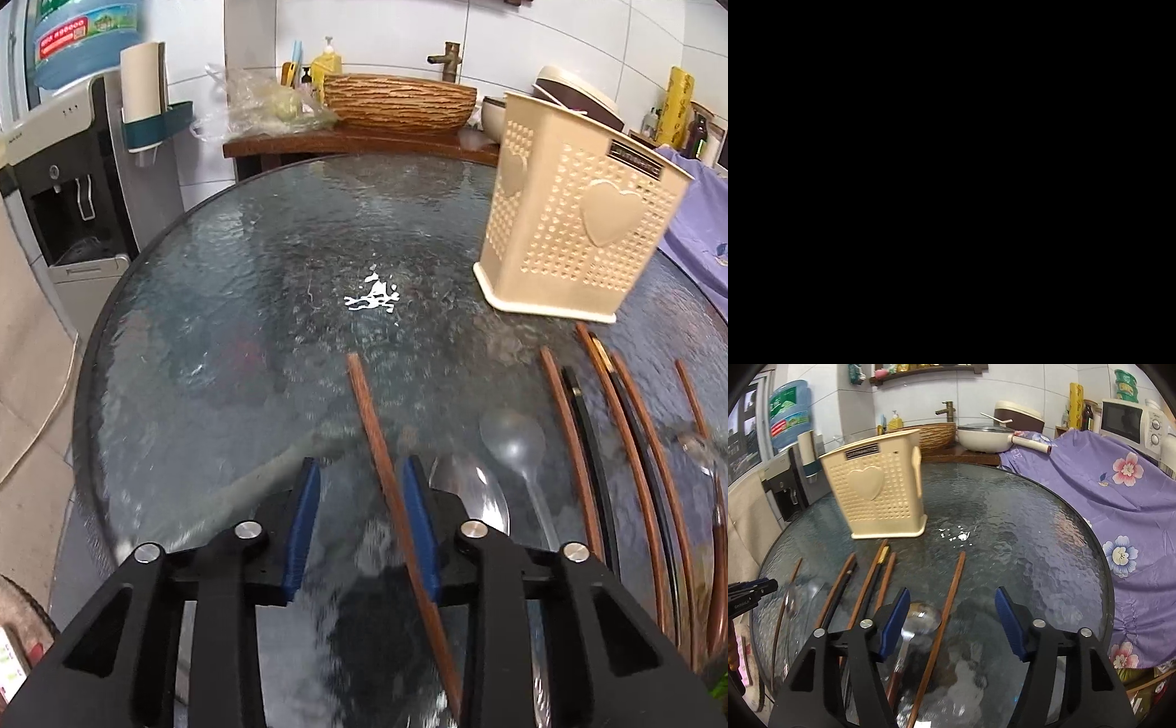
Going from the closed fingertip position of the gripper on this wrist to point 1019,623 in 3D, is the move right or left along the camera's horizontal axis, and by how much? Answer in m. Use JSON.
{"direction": "right", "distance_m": 0.033}

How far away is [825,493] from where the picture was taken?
77.9 centimetres

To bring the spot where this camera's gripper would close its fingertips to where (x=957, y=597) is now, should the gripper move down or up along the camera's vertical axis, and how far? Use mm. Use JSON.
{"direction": "down", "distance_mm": 23}

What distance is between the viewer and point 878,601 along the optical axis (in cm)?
17.6

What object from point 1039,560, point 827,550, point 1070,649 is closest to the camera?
point 1070,649

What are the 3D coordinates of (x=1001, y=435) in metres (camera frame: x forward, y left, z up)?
(0.610, -0.212, 0.470)

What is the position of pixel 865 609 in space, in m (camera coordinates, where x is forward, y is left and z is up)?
(0.169, 0.099, -0.074)

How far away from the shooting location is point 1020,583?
0.195 metres

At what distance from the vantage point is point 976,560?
0.227m

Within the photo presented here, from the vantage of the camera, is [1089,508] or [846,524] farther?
[1089,508]

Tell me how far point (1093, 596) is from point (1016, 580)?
120mm

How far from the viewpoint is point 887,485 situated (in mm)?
208

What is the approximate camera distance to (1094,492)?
0.447m

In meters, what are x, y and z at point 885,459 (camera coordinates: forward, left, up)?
(0.182, 0.081, 0.105)

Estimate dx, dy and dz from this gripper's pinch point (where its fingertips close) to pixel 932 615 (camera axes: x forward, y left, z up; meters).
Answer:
(0.036, 0.020, -0.036)

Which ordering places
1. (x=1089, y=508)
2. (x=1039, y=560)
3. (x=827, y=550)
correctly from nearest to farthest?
(x=1039, y=560) < (x=827, y=550) < (x=1089, y=508)

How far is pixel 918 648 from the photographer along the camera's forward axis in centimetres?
14.3

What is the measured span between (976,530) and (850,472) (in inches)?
8.35

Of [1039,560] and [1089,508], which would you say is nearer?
[1039,560]

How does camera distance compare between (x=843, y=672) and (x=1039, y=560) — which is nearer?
(x=843, y=672)

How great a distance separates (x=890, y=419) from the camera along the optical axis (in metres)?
0.916

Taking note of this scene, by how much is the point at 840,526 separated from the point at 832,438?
77.4cm

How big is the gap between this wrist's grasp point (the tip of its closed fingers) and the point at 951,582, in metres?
0.074

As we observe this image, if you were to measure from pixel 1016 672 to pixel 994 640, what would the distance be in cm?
4.1

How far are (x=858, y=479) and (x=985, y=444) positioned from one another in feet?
2.073

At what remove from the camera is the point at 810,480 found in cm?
60.7

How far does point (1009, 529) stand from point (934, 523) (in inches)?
5.09
